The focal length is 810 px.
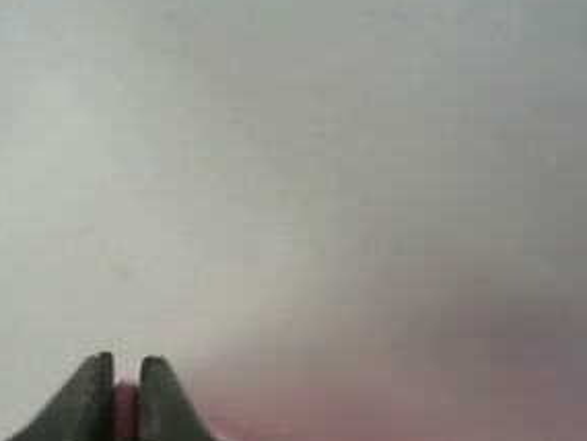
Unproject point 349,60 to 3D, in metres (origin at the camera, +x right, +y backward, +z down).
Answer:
(0.021, -0.340, -0.064)

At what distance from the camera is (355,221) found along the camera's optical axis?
0.341 m

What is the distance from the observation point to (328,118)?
1.137 feet

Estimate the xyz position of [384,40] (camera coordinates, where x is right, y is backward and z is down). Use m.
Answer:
(0.034, -0.331, -0.070)

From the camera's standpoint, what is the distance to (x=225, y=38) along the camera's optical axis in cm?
37.7

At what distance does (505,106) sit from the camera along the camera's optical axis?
304 millimetres

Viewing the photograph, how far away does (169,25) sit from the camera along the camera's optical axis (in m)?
0.397

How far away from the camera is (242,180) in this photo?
37.5cm

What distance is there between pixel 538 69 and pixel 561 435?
0.418 ft

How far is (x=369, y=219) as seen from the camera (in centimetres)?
33.7

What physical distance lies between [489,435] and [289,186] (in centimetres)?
13.1

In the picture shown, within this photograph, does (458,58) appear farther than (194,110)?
No

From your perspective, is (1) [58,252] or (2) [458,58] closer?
(2) [458,58]

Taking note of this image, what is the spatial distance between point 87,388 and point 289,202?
0.807ft

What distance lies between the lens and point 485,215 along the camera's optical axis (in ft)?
1.015

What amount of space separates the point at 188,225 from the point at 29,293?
141mm

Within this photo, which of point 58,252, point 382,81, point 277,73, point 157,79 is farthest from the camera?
point 58,252

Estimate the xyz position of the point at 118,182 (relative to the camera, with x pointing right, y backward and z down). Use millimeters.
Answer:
(-93, -423, -20)

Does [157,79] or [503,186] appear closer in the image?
[503,186]

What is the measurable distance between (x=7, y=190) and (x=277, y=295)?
21.2 cm

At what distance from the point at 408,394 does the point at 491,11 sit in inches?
5.77

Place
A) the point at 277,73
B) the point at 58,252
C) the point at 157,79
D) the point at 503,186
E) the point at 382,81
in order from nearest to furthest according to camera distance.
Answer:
the point at 503,186
the point at 382,81
the point at 277,73
the point at 157,79
the point at 58,252

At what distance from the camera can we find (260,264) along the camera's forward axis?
37.0 cm
